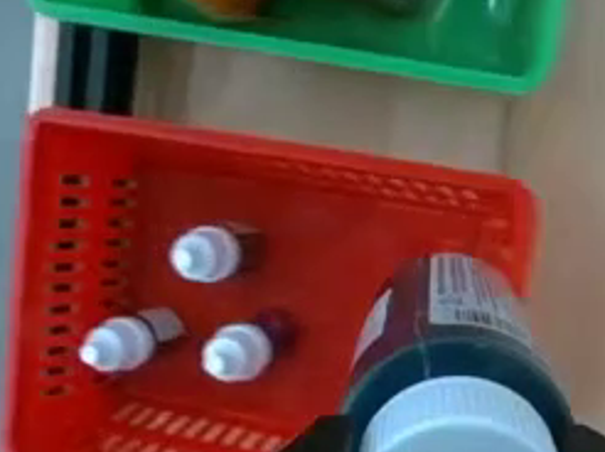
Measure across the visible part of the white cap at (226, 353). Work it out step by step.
Real size ≈ 2.3 cm
Edges: (202, 353), (271, 353)
Size in the image = 271 − 202 = 69 px
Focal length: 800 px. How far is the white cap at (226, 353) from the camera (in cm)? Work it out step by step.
Depth = focal length × real size ÷ size in the image = 800 × 2.3 ÷ 69 = 26.7 cm
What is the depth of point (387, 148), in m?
0.274
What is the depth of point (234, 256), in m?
0.262
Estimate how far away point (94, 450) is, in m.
0.266
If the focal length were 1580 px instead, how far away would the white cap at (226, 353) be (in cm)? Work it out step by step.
Depth = focal length × real size ÷ size in the image = 1580 × 2.3 ÷ 69 = 52.7 cm
